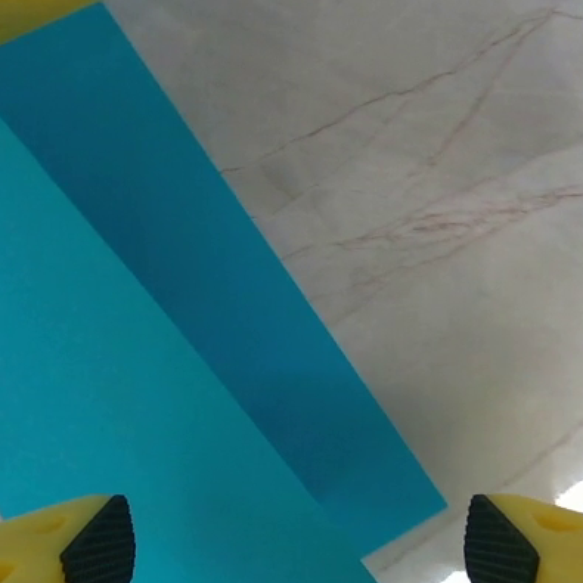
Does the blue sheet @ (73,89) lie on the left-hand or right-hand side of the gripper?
Left, that's it.
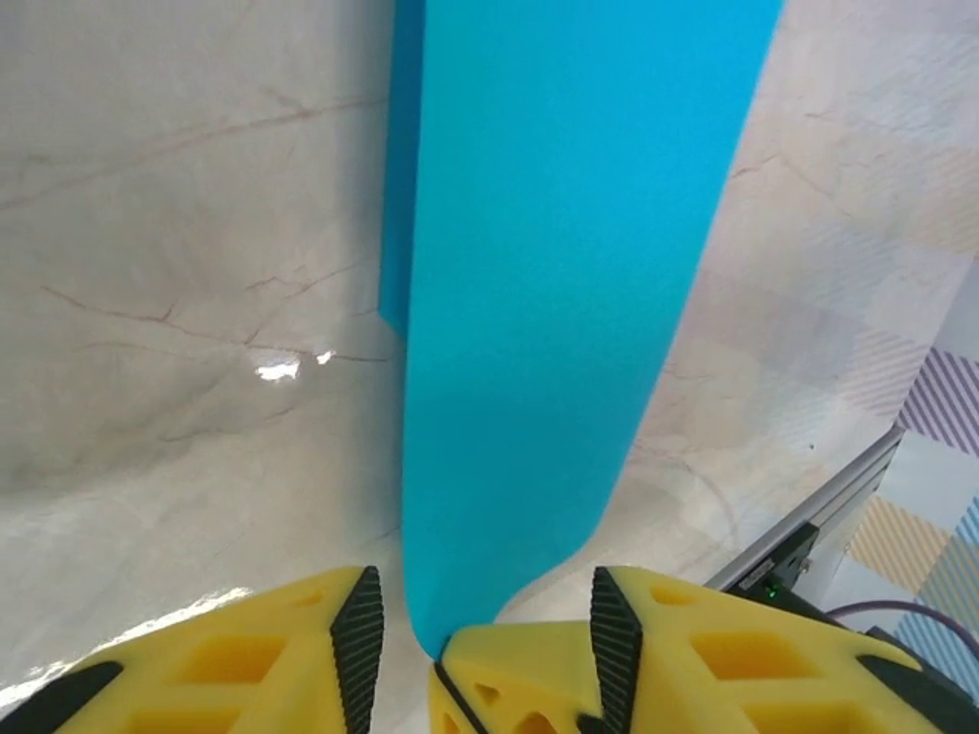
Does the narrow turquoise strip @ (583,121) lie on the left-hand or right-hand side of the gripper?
Right, that's it.
